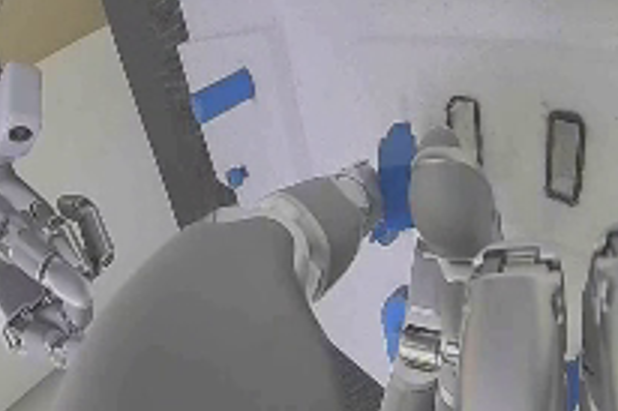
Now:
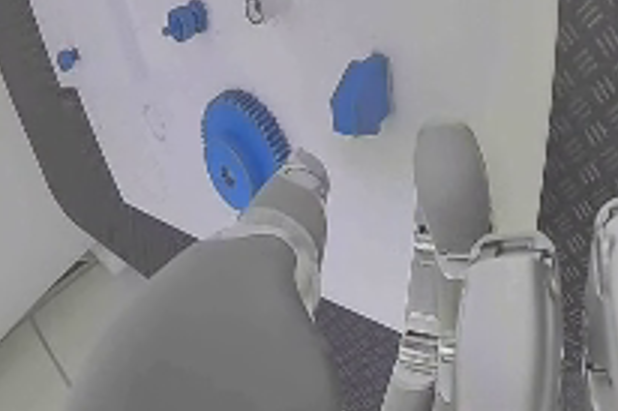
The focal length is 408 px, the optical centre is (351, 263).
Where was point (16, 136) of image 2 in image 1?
[137, 145]
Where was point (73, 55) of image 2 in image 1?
[242, 172]
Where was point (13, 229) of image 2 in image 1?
[126, 230]
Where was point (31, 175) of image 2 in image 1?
[148, 183]
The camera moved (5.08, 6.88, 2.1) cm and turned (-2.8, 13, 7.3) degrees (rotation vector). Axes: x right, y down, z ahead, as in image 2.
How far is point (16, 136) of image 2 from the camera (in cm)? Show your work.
In image 1: (137, 145)
Lens distortion: too large to triangulate
Depth by eye: about 119.0 cm
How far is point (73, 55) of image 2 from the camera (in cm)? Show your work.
In image 1: (242, 172)
Lens distortion: too large to triangulate
Depth by eye: about 24.5 cm
